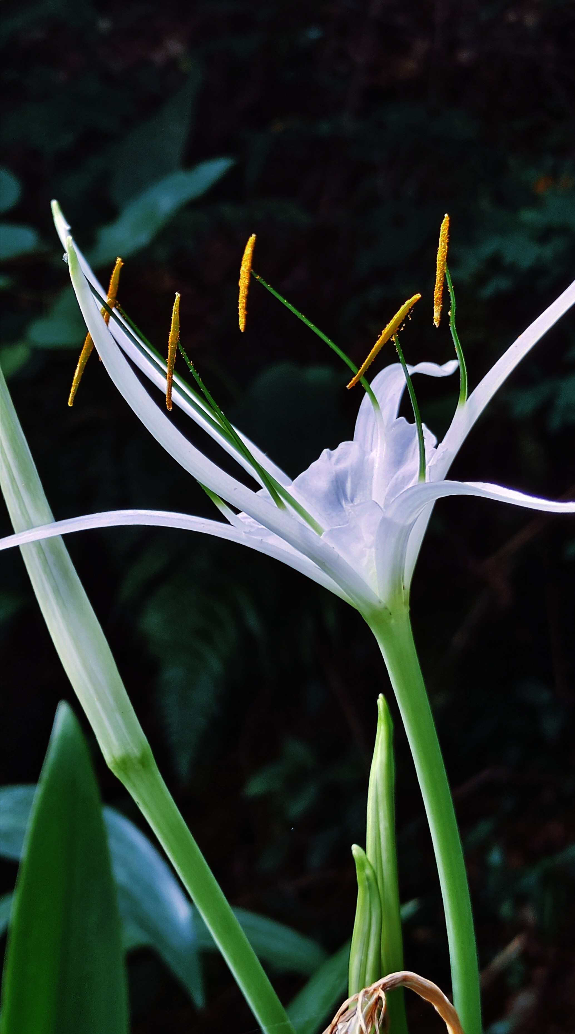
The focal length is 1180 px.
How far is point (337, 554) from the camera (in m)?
0.230
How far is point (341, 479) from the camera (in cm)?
25.7
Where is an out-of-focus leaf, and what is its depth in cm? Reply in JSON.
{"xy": [154, 903], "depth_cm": 33.2}
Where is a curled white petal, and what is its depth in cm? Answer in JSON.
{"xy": [200, 460], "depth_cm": 23.5}
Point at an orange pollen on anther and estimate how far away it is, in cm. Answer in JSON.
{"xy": [88, 336], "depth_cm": 25.0}
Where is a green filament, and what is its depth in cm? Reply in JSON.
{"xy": [220, 423], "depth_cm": 24.6}
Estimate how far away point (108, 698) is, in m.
0.235
